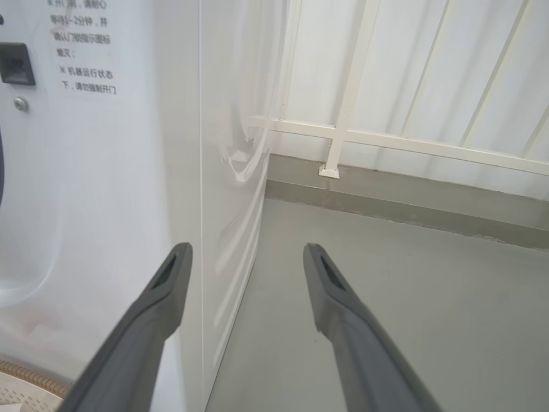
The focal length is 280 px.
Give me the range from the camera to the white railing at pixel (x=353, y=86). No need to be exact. 95 centimeters
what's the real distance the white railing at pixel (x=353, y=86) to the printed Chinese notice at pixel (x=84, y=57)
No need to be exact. 94 centimeters
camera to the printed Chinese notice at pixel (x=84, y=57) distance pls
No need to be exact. 12 centimeters
